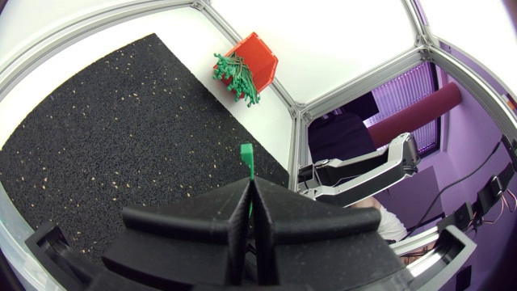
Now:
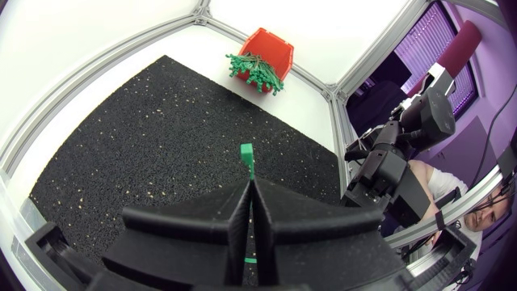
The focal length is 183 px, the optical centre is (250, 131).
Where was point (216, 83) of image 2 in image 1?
[196, 78]
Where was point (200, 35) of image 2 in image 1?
[193, 20]
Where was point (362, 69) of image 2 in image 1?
[336, 98]
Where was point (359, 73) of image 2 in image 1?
[332, 101]
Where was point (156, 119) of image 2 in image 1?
[131, 104]
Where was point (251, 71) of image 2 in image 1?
[234, 79]
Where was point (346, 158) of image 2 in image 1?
[297, 179]
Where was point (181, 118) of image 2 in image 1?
[155, 108]
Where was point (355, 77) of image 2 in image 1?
[327, 103]
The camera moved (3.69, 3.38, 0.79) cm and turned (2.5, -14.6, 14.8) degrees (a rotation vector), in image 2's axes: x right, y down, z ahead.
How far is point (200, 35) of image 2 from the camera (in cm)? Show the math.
Match in image 1: (193, 20)
Lens distortion: too large to triangulate
Depth ~ 61.4 cm
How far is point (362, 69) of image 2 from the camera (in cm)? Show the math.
Match in image 1: (336, 98)
Lens distortion: too large to triangulate
Depth ~ 65.6 cm
